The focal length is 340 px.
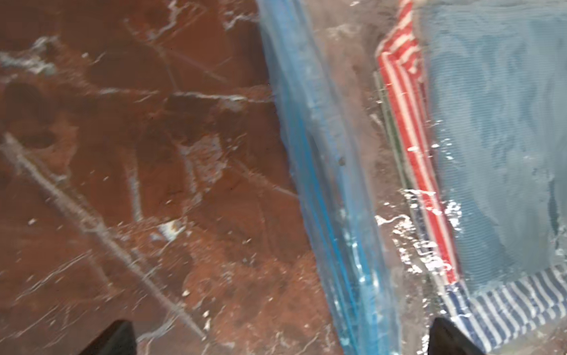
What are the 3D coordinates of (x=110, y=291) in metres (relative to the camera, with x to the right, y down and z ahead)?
(-0.089, 0.054, 0.178)

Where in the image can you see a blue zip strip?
[319, 138]

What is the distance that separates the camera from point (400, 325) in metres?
0.236

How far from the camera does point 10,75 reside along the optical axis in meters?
0.169

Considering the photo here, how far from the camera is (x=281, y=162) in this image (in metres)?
0.216

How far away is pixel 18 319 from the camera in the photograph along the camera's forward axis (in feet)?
0.540

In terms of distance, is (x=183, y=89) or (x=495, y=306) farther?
(x=495, y=306)

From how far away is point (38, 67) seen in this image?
17.3 cm

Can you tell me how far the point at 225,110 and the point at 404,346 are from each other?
0.610 feet

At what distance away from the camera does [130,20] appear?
0.190 metres

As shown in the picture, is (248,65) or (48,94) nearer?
(48,94)

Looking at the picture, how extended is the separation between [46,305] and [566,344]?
366 mm

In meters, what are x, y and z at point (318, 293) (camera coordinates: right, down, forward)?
(0.021, 0.066, 0.218)

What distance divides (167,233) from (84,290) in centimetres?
4.6

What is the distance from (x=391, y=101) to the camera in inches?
9.35

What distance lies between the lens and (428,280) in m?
0.245

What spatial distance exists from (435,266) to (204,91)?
0.632 ft

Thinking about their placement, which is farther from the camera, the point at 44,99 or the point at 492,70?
the point at 492,70
